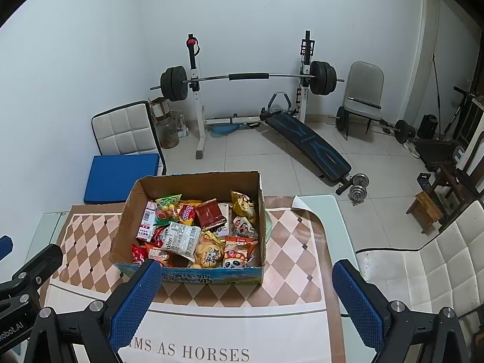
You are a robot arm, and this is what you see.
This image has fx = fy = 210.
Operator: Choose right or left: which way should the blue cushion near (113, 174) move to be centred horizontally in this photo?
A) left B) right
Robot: B
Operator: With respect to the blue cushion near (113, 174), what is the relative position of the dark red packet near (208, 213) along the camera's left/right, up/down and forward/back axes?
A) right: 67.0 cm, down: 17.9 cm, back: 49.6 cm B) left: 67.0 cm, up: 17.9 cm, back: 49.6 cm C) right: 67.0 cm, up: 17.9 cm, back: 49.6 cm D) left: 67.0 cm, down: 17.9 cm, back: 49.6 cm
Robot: A
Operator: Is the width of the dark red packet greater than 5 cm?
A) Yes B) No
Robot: A
